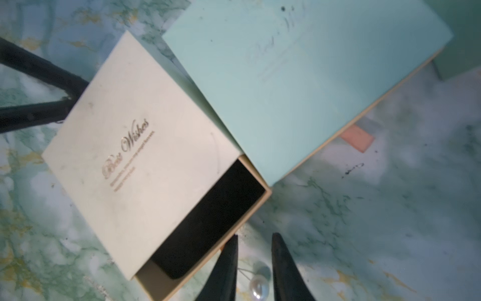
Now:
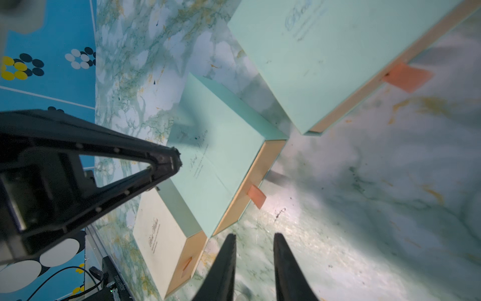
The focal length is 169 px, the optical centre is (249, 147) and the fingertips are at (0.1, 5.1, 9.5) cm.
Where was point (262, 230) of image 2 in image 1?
[316, 188]
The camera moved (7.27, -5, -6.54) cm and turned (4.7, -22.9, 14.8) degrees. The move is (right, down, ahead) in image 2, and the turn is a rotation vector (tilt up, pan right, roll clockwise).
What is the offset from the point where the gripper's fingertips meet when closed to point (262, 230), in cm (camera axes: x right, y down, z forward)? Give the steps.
In image 1: (316, 188)
Lens distortion: small
Without the rotation = (316, 188) rotated by (-4.7, 22.9, -14.8) degrees = (433, 183)
Shift in x = 433 - 262 = 171 px
Pixels from centre = 433 - 249 = 184 px
Depth = (focal length × move right - pixels from centre × move ahead) / shift = (169 × 7.27 - 184 × (-6.54)) / 171 = (1228.63 - (-1203.36)) / 171 = 2431.99 / 171 = 14.2 cm
Right of the camera ≈ 1.1 cm
Down from the camera ≈ 6.5 cm
Offset = (right, down, depth) - fingertips = (1.1, 6.5, 14.2) - (0.1, 5.1, 9.5) = (1.0, 1.4, 4.7) cm
If I closed now, would that point be between the fingertips? no
